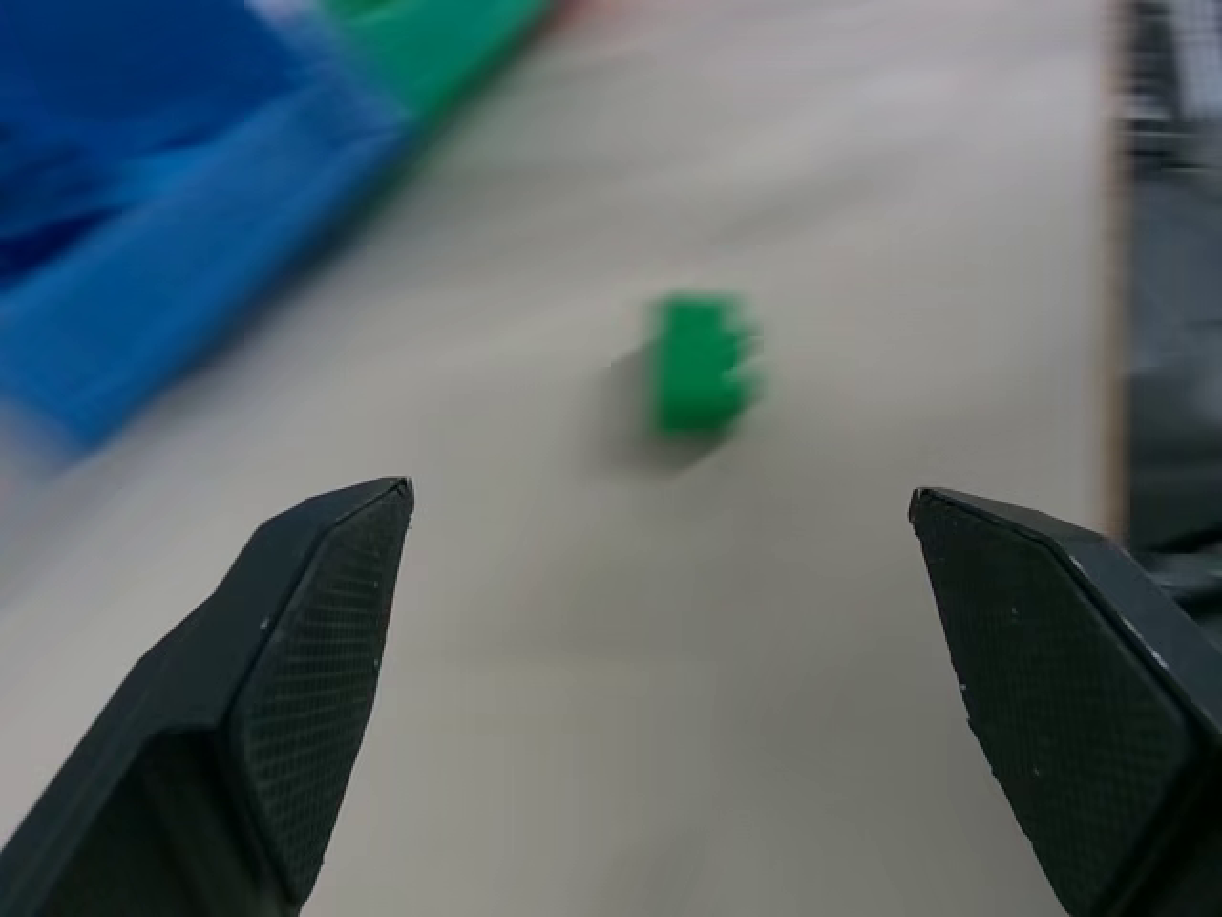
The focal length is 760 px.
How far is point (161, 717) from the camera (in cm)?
5.6
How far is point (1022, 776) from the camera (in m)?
0.075
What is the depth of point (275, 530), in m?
0.075
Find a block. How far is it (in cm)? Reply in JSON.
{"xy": [705, 362], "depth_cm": 17.1}
